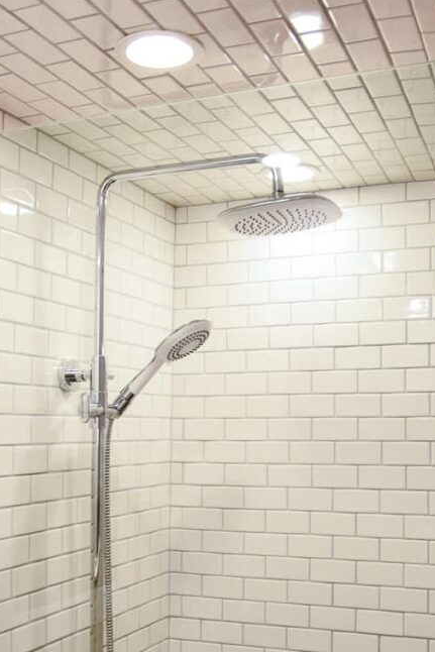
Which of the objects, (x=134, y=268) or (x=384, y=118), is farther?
(x=134, y=268)

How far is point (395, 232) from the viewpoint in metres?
1.62

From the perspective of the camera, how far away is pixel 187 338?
1730 millimetres

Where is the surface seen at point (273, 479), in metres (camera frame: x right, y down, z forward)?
(0.12, 0.34, 1.73)

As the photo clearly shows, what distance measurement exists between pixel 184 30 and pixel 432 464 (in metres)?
1.02

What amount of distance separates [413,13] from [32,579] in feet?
4.75

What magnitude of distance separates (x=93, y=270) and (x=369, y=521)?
32.6 inches

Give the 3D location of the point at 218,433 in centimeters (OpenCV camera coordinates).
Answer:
(0, 24, 176)

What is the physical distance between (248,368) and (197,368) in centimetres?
11

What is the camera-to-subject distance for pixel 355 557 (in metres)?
1.73

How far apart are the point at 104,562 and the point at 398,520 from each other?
0.66 meters

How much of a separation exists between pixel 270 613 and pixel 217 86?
123 centimetres

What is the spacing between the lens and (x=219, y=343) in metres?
1.73

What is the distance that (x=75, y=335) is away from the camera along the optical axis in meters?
1.81

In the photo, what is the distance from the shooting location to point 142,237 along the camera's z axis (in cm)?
183

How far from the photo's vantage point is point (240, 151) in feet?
5.44

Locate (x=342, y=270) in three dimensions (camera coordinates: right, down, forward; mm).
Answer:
(258, -113, 1663)

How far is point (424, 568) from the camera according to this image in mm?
1675

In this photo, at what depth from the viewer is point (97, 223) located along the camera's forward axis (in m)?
1.84
